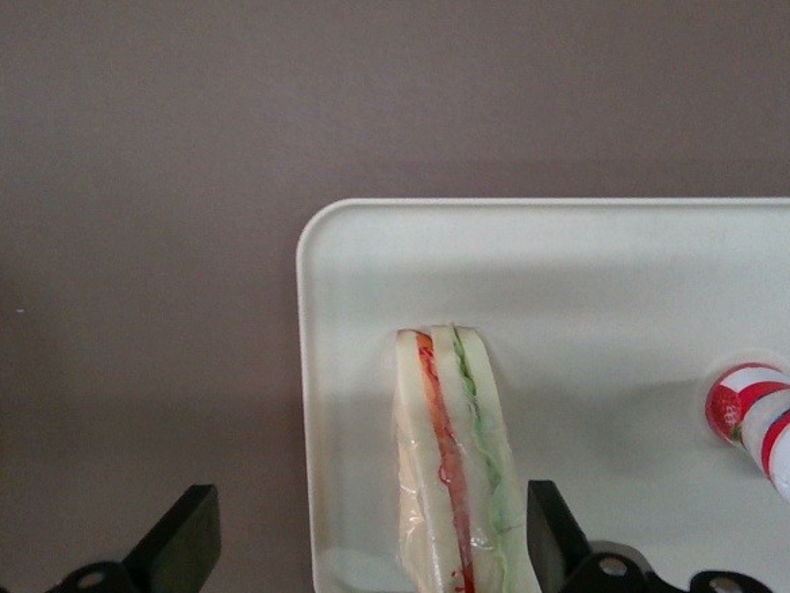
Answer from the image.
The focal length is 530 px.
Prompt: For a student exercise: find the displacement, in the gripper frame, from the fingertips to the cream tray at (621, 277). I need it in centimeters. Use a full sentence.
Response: The cream tray at (621, 277) is 13.0 cm to the right, 4.2 cm up and 13.2 cm forward.

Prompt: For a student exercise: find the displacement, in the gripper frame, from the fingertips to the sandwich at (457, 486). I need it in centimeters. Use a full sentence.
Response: The sandwich at (457, 486) is 3.5 cm to the right, 4.7 cm down and 7.1 cm forward.

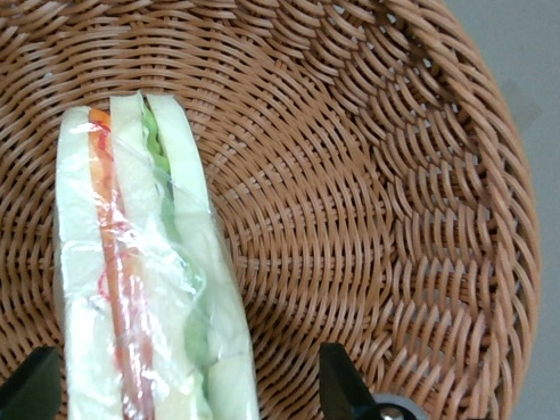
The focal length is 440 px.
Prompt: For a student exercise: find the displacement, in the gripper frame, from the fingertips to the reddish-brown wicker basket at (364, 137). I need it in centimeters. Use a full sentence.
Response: The reddish-brown wicker basket at (364, 137) is 7.9 cm to the right, 6.9 cm up and 5.0 cm forward.

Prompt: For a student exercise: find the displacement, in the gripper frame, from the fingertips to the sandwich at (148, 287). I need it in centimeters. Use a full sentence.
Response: The sandwich at (148, 287) is 0.8 cm to the left, 3.1 cm up and 3.4 cm back.

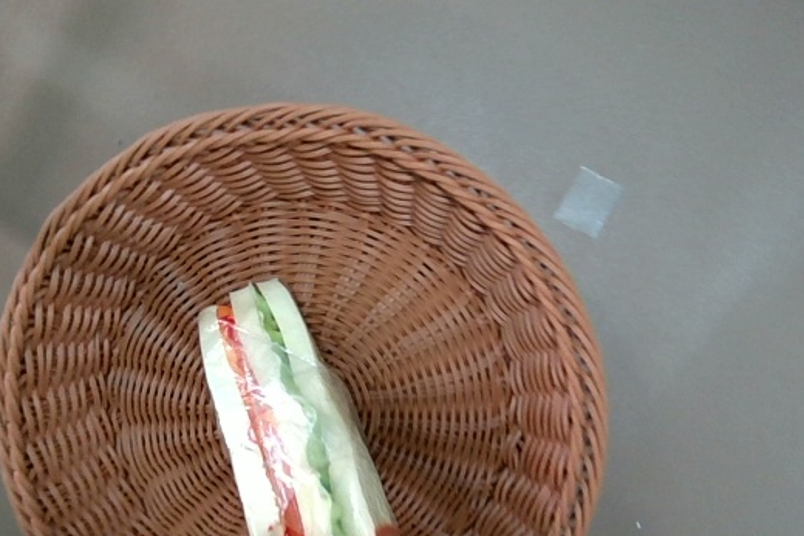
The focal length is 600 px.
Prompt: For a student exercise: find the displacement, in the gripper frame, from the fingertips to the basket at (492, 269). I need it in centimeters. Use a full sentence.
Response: The basket is 7.0 cm to the right, 6.4 cm up and 13.5 cm forward.

